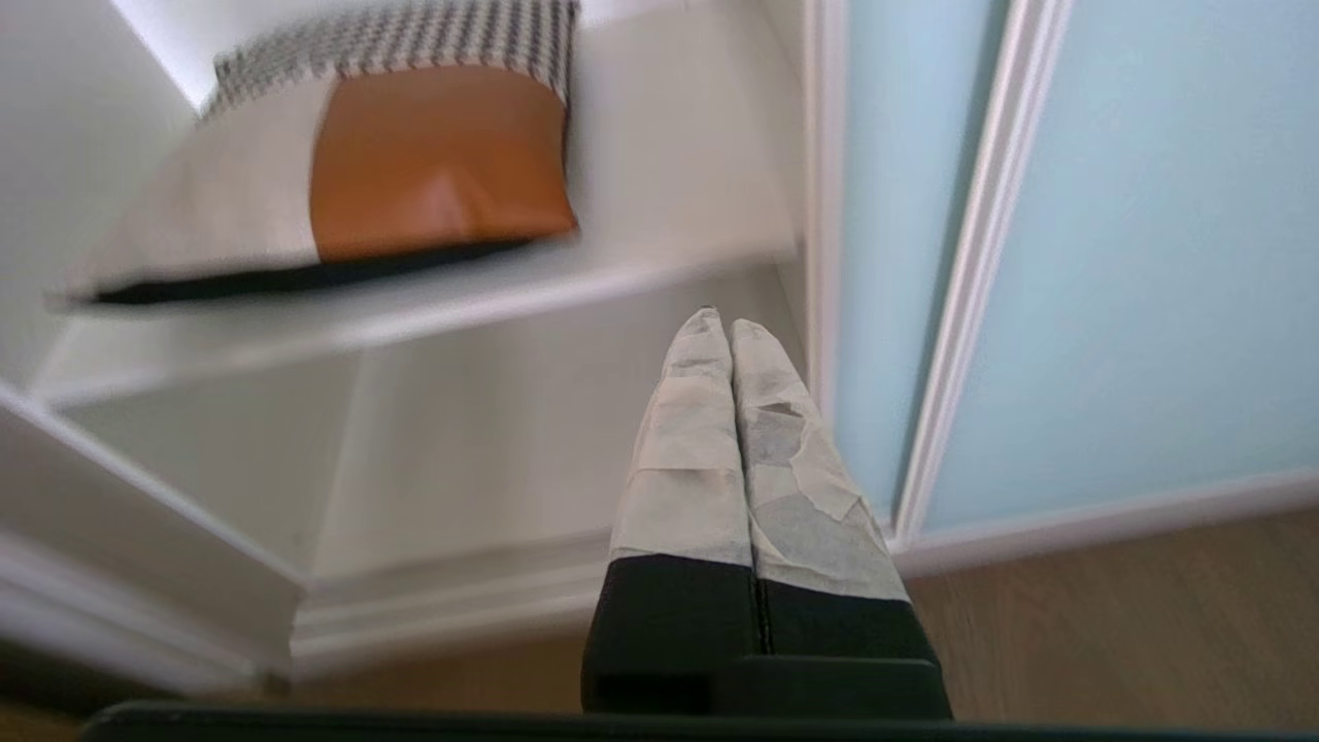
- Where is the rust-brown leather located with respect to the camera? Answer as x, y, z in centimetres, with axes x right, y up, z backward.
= (-18.1, 17.1, -53.0)
